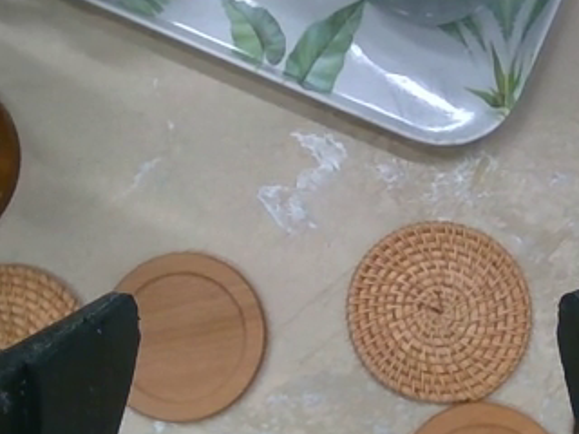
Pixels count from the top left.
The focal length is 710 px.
The woven coaster at column 438, row 299 is approximately 4 inches in width.
The actual distance between the tray at column 274, row 9 and the woven coaster at column 438, row 299 is close to 7 inches.
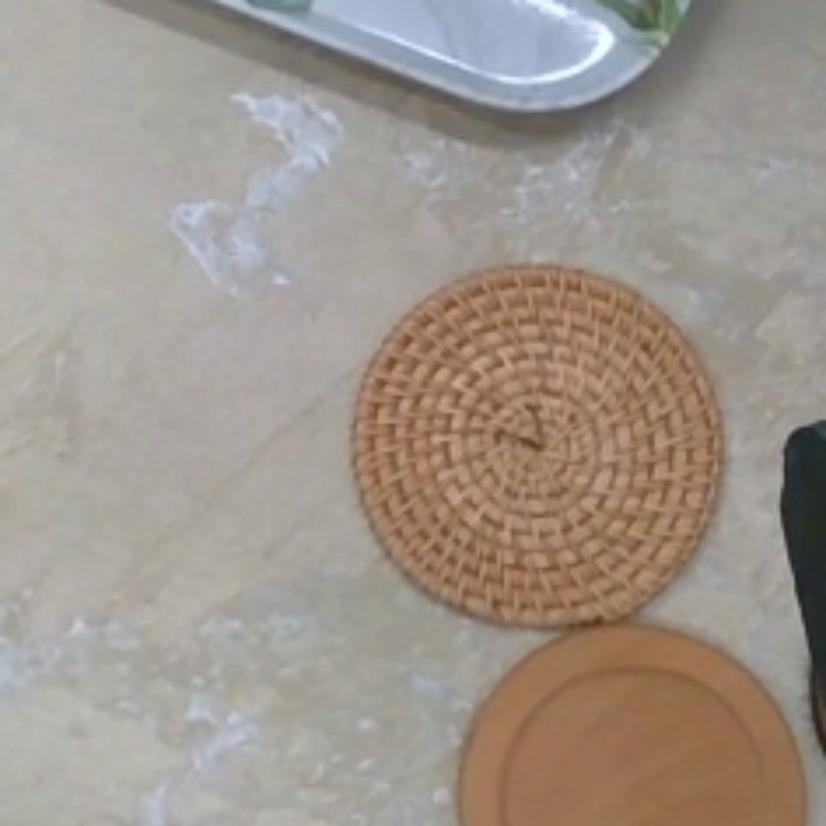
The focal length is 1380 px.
The actual distance between the smooth orange disc at column 628, row 764 and the woven coaster at column 537, row 425 is close to 4 inches.
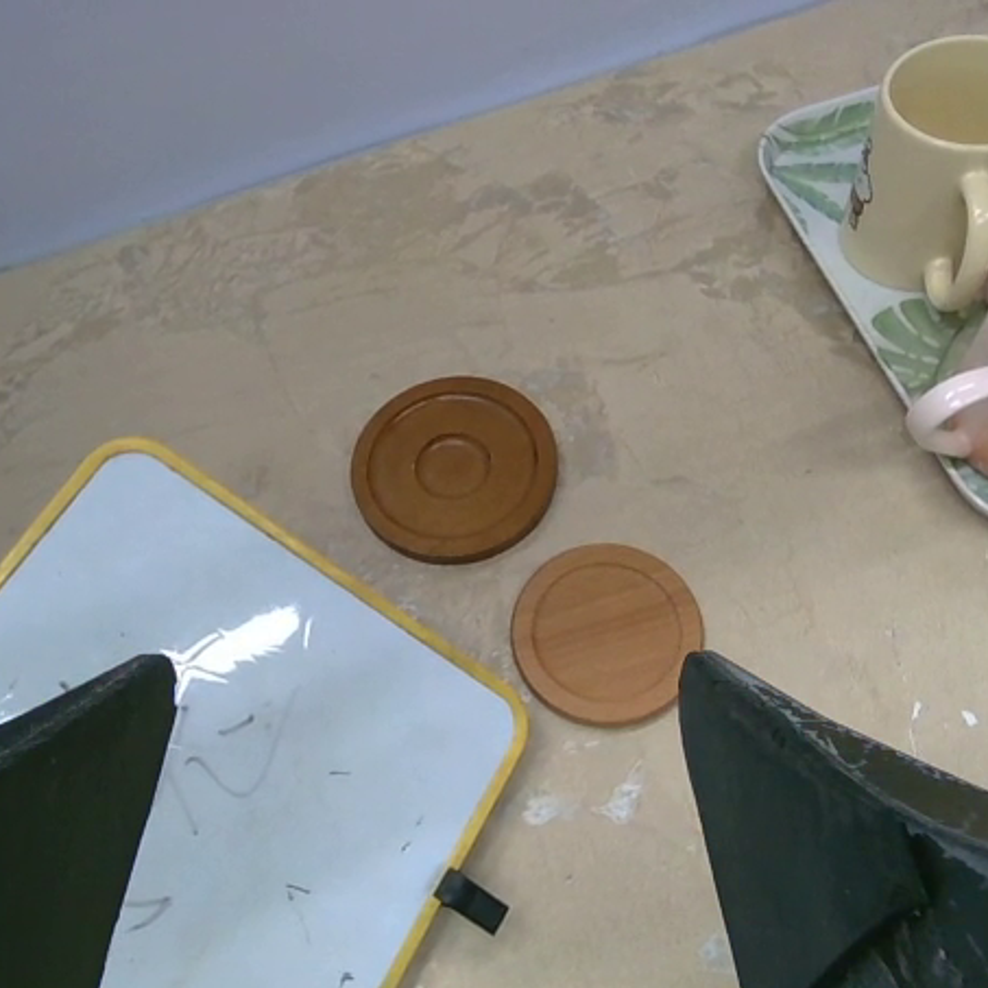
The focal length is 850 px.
The actual distance between the tray at column 812, row 147 and the ringed brown coaster at column 456, row 452 is close to 12 inches.
